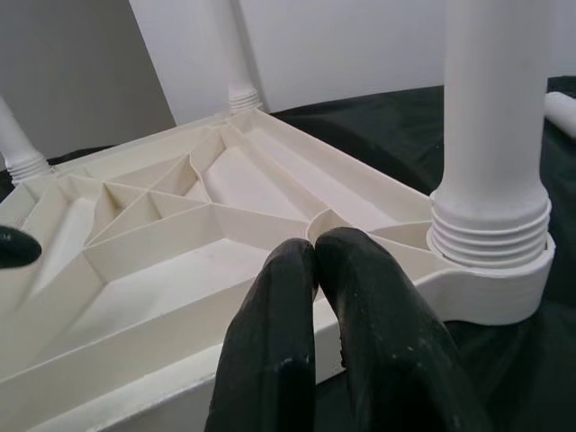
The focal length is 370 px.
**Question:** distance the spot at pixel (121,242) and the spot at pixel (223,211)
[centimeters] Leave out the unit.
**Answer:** 8.2

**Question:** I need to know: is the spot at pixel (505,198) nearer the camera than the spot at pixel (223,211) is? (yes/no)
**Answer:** Yes

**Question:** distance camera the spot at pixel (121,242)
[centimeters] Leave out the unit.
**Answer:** 28.1

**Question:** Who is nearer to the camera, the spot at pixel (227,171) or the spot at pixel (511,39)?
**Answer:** spot at pixel (511,39)

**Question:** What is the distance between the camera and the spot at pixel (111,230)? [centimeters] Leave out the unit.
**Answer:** 30.3

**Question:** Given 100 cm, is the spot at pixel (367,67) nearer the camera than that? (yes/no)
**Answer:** Yes

